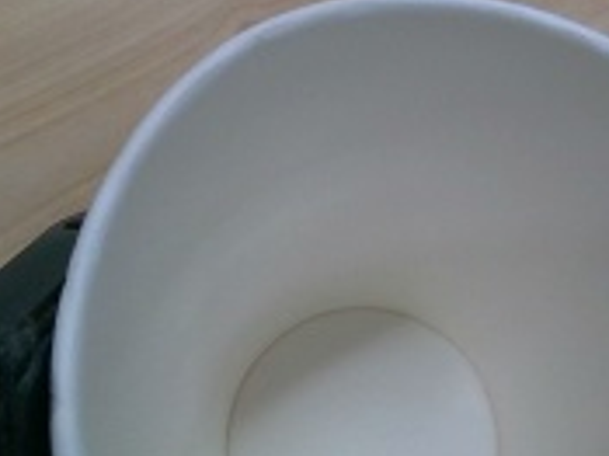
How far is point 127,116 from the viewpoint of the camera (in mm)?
177

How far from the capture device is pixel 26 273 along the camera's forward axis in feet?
0.26

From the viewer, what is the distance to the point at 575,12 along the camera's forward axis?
195 mm

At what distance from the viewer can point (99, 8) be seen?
188 millimetres

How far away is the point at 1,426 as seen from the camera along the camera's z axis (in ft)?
0.22

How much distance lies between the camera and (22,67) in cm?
18.1

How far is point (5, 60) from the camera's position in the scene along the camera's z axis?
0.18m

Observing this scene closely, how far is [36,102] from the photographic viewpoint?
0.583ft
